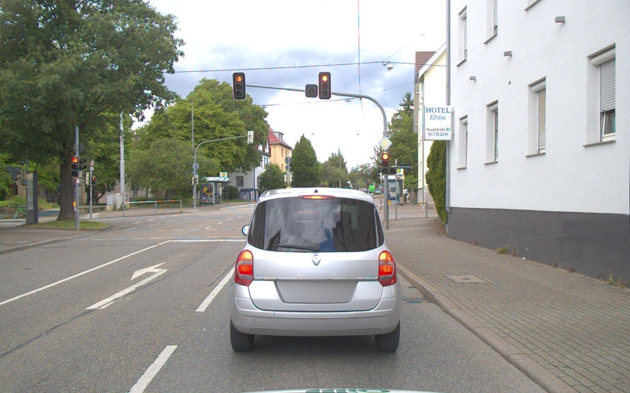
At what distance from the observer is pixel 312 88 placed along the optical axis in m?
21.2

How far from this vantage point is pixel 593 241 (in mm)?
8792

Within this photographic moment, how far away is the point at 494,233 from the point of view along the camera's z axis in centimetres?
1300

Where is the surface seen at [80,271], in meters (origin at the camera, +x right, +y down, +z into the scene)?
(-4.95, 1.54, 10.94)

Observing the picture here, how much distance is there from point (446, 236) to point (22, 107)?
2090 cm

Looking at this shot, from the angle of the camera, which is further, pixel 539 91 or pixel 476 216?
pixel 476 216

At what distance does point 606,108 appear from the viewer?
8760 mm

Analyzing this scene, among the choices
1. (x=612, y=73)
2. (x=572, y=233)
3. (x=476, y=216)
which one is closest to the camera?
(x=612, y=73)

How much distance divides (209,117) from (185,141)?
4.04 meters

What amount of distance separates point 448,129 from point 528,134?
501cm

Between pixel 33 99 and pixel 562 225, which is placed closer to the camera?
pixel 562 225

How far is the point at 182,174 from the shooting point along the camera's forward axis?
4858 centimetres

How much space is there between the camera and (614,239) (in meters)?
8.22

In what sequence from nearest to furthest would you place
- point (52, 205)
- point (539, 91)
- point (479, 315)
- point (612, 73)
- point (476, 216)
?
point (479, 315) < point (612, 73) < point (539, 91) < point (476, 216) < point (52, 205)

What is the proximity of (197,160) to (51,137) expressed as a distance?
24.0 metres

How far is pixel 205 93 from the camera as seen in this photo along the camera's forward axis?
225 ft

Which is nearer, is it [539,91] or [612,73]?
[612,73]

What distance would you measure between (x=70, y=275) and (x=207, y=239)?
23.4ft

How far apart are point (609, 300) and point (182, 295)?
593 centimetres

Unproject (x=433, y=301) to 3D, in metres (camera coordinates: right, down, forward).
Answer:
(1.65, 1.50, 7.70)

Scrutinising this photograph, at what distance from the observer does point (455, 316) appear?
21.8ft

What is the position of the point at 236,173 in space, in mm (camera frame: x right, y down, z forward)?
(-12459, -2899, 78822)

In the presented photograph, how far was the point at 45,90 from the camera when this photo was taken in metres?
20.4
